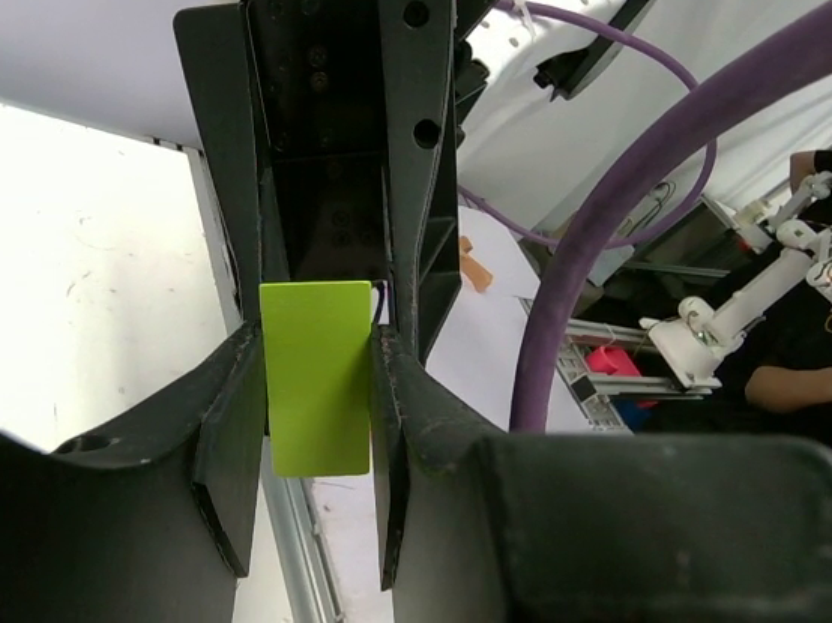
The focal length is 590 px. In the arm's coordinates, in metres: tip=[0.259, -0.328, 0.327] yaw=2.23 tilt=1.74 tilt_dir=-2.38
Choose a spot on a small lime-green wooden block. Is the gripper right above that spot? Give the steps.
Small lime-green wooden block: pixel (317, 400)
Going straight down, the gripper lands: below the image
Error right in the image ≈ 0.003 m
Error up in the image ≈ -0.015 m (measured parallel to the ground, though from here the point appears above the landing spot)
Image right, in the arm's axes = (cos(yaw), sin(yaw)) = (cos(2.23), sin(2.23)) = (-0.612, 0.790)
Image up, in the arm's axes = (-sin(yaw), cos(yaw)) = (-0.790, -0.612)
Move = error right × image right + error up × image up = 0.003 × (-0.612, 0.790) + (-0.015) × (-0.790, -0.612) = (0.010, 0.012) m
Target = tip + move = (0.259, -0.328) + (0.010, 0.012) = (0.269, -0.316) m
Length of the move = √(0.010² + 0.012²) = 0.016 m
Lined up (within 0.02 m)? 0.016 < 0.02, so yes
